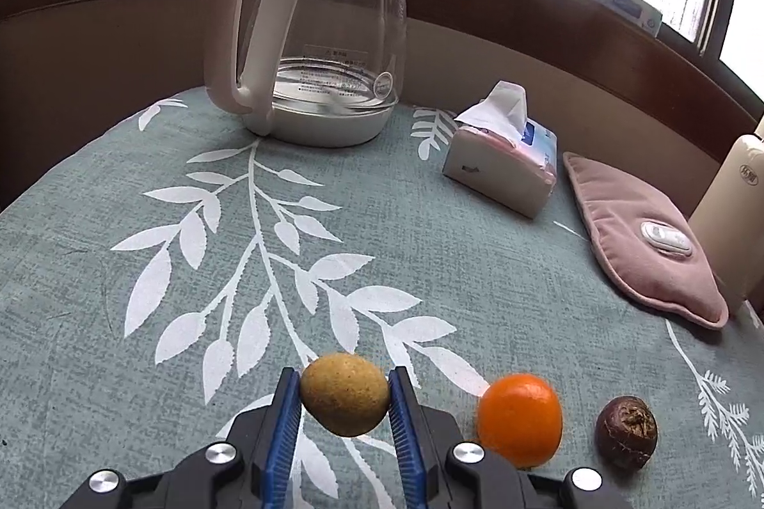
<question>Which direction, left or right, is a sideways-moving arm going if it passes over the dark wrinkled passion fruit seen at <626, 432> before the tissue pack?</question>
<answer>left</answer>
<question>Which side of the tissue pack is the inner side, facing the dark wrinkled passion fruit seen at <626, 432>, in the image, right or left?</question>
<answer>right</answer>
<question>Suppose the lens is sharp at the distance of the tissue pack. Is the dark wrinkled passion fruit seen at <626, 432> blurry from being in front of the focus or behind the focus?</question>
<answer>in front of the focus</answer>
